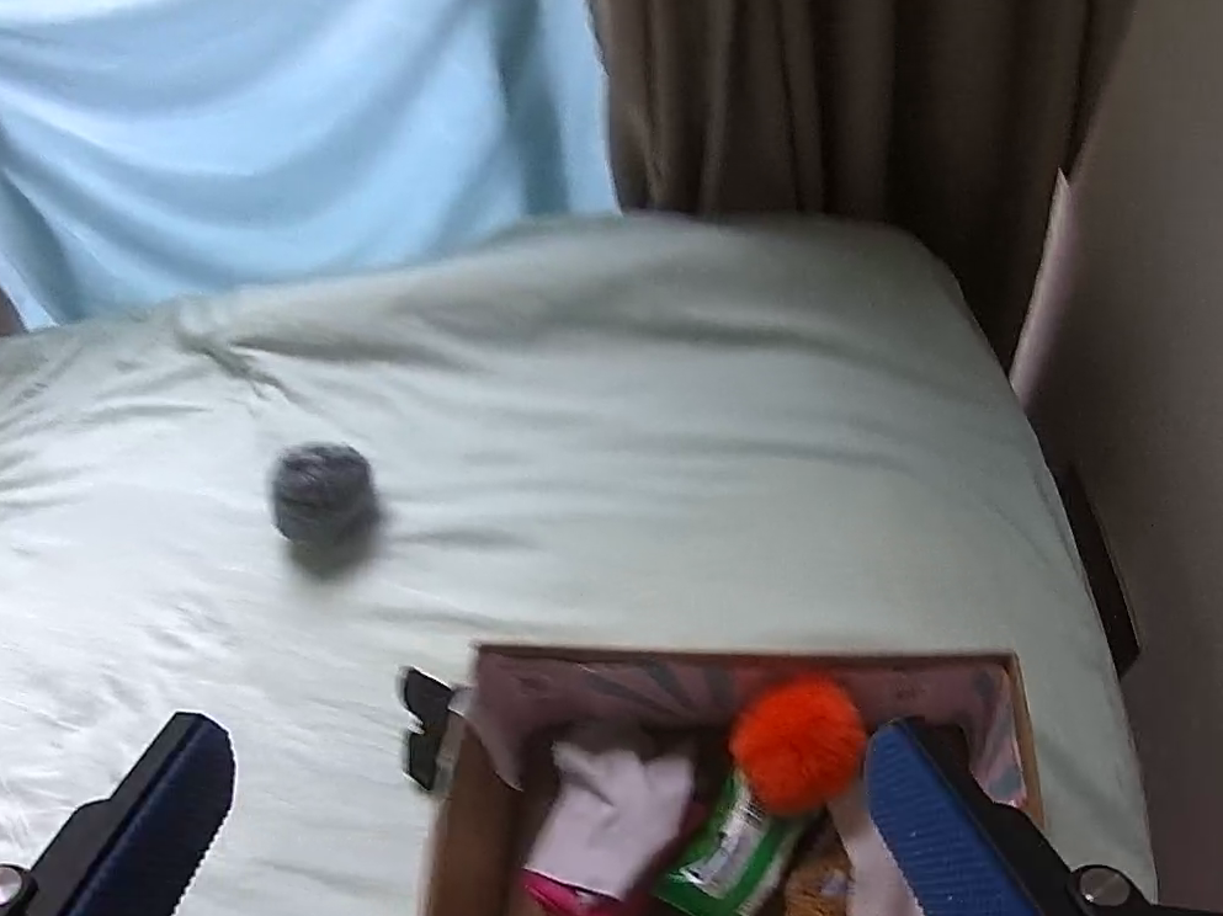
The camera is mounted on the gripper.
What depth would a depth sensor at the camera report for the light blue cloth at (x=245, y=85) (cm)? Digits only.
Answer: 88
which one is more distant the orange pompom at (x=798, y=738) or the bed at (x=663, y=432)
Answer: bed
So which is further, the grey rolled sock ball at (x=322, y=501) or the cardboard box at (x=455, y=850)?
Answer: grey rolled sock ball
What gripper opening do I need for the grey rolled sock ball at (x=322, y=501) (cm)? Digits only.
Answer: 8
